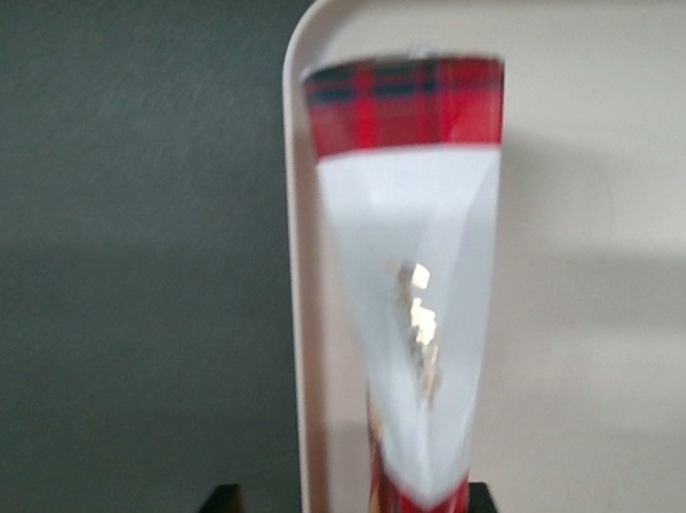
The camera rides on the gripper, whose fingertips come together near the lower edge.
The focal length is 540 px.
How far must the fingertips go to be at the tray at (660, 335)? Answer: 5.5 inches.
How far must the fingertips go to be at the box at (409, 306)? Answer: 3.1 inches.
